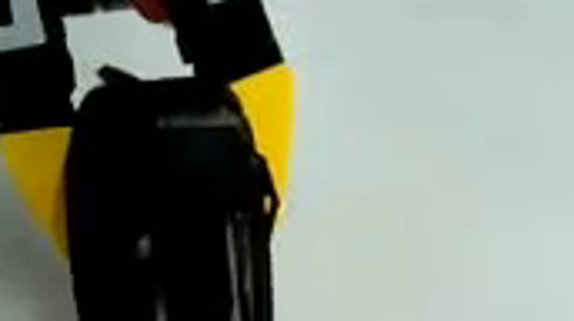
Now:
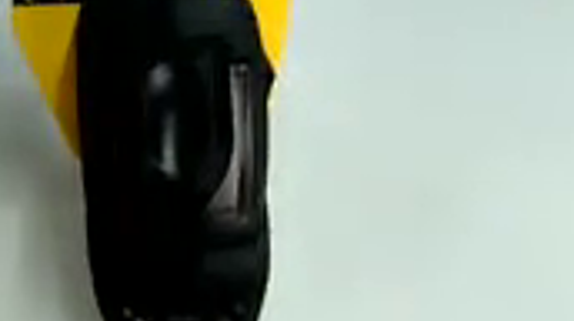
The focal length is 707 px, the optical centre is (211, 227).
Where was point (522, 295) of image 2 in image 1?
out of view
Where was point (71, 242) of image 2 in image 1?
out of view
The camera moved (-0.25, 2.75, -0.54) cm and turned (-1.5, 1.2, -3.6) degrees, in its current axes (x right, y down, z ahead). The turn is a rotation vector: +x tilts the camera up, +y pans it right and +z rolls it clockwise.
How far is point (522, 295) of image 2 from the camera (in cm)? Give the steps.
Match in image 1: out of view, so can't triangulate
Depth by eye ~ 20.8 cm
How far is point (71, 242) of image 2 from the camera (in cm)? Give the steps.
Match in image 1: out of view, so can't triangulate
Depth by eye ~ 23.2 cm
